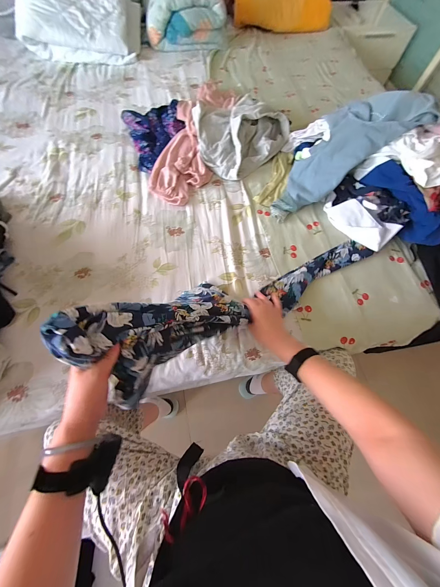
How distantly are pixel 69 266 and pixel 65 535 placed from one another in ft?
1.840

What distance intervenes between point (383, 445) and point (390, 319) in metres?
0.471

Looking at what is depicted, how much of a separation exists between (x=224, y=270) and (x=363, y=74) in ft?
4.474

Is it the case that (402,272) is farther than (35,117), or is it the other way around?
(35,117)

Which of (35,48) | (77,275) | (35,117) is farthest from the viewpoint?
(35,48)

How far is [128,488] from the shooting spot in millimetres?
432

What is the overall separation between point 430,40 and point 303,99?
126.0 cm

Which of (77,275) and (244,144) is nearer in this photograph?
(77,275)

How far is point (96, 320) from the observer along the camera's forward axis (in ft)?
1.045

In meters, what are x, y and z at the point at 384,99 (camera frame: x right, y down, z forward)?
(0.492, -0.579, 0.684)

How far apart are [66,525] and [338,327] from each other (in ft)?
2.072

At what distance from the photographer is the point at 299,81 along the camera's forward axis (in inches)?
43.44

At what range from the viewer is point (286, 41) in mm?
1258

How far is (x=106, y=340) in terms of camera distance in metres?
0.318

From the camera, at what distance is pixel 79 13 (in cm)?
99.4

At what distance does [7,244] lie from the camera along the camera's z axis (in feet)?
2.083

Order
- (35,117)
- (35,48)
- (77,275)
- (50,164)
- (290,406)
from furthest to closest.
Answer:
1. (35,48)
2. (35,117)
3. (50,164)
4. (77,275)
5. (290,406)

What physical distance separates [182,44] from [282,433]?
1653 mm

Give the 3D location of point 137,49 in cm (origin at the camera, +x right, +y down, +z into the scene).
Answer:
(-39.9, -118.3, 111.0)

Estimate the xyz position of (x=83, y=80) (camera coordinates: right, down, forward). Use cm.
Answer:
(-60.0, -93.7, 100.6)

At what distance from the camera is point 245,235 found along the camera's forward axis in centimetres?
70.0

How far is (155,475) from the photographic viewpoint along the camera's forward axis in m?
0.454

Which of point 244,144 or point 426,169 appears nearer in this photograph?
point 426,169
